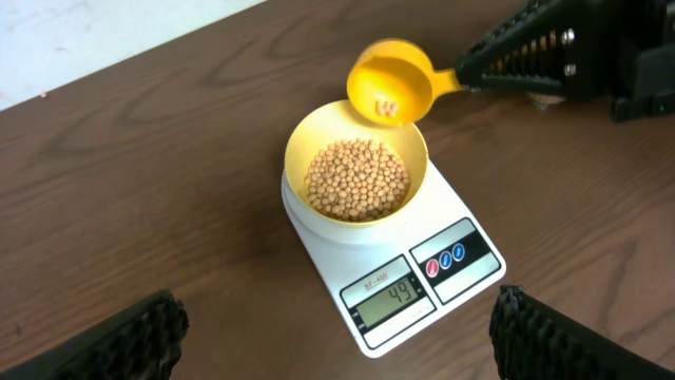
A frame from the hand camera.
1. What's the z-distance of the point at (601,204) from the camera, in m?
About 0.348 m
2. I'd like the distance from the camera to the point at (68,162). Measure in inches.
About 15.5 in
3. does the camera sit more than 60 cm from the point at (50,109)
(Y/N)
N
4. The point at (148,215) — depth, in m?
About 0.360 m
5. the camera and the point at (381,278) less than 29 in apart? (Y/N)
Y
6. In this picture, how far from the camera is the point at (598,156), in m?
About 0.374 m
